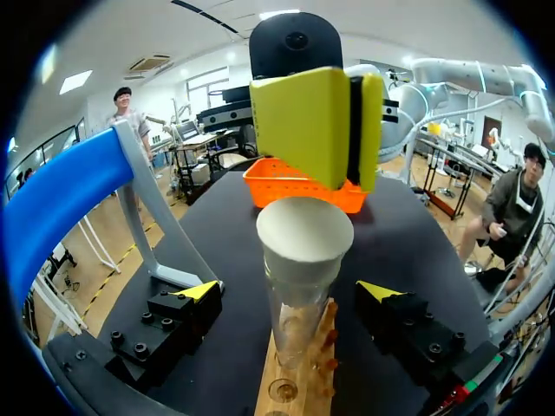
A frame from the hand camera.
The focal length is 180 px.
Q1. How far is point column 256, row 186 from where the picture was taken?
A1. 41.6 cm

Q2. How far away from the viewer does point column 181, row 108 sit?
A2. 244.8 cm

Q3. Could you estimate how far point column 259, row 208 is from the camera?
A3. 45.9 cm

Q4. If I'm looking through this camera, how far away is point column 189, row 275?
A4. 27.2 cm

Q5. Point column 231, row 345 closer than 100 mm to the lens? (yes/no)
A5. no

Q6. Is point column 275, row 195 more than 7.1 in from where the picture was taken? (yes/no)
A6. yes

